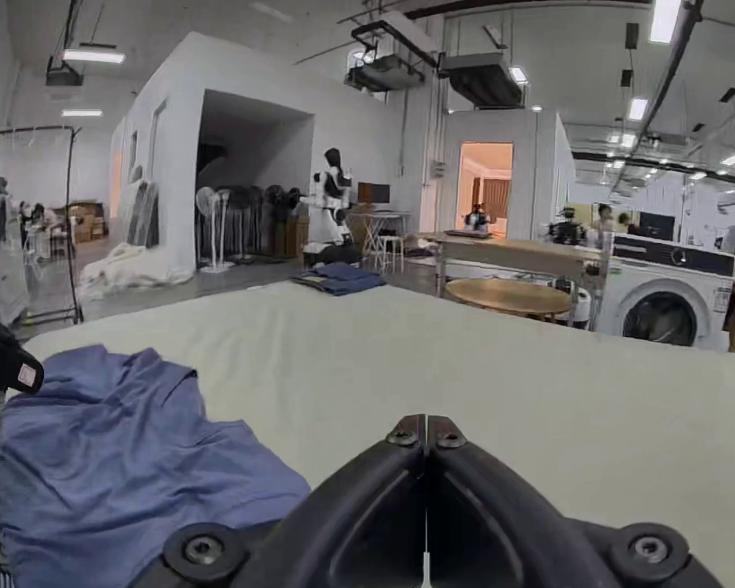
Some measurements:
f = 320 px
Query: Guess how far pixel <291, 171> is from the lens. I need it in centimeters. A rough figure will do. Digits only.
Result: 500
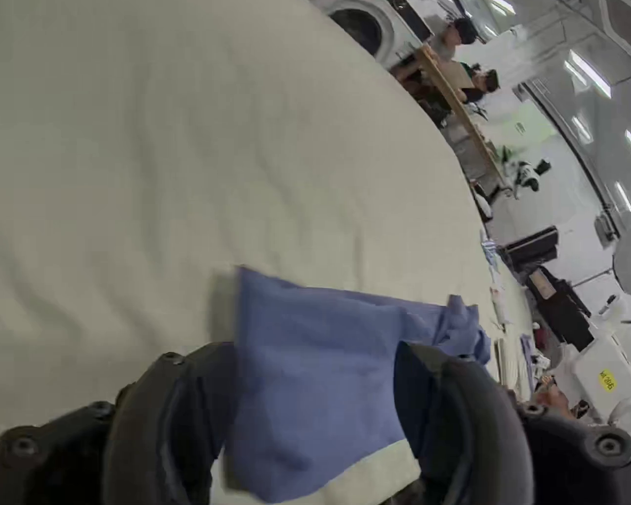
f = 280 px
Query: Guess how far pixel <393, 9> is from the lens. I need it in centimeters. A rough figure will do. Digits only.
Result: 96
